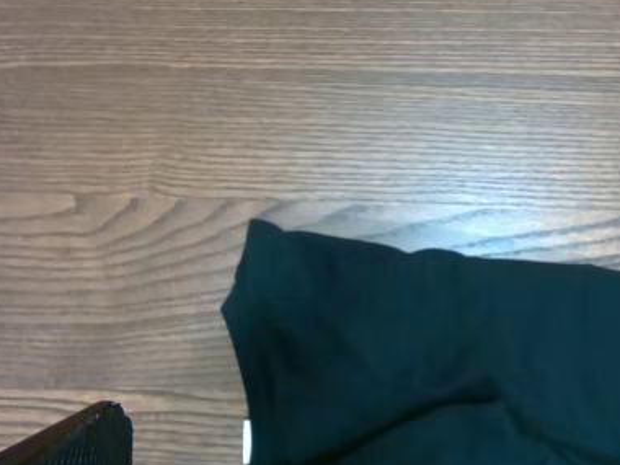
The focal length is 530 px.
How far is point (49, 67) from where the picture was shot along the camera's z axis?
0.382 meters

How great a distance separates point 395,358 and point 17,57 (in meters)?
0.320

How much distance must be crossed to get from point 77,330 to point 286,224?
0.476 feet

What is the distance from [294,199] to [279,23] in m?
0.123

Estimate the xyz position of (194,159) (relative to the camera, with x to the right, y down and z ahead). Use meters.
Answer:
(-0.073, -0.047, 0.360)

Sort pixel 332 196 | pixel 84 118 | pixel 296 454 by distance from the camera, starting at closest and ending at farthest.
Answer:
pixel 296 454 < pixel 332 196 < pixel 84 118

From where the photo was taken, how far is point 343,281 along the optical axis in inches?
12.95

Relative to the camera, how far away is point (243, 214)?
0.350m

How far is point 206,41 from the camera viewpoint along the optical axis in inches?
14.67

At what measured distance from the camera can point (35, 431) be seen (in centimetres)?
34.4

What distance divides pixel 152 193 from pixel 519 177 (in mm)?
238

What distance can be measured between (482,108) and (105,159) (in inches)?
9.82

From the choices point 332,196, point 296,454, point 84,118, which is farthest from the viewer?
point 84,118

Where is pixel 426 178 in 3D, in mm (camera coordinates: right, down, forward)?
(76, -35, 340)

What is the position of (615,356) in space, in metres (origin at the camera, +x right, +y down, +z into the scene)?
(0.187, 0.076, 0.299)

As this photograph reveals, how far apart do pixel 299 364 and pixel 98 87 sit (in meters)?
0.226

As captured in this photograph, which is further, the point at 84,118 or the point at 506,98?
the point at 84,118

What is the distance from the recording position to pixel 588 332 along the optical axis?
30.4 centimetres

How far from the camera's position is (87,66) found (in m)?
0.380

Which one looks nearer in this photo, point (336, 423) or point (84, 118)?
point (336, 423)

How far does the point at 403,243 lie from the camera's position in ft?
1.099

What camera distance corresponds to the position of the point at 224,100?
364 mm
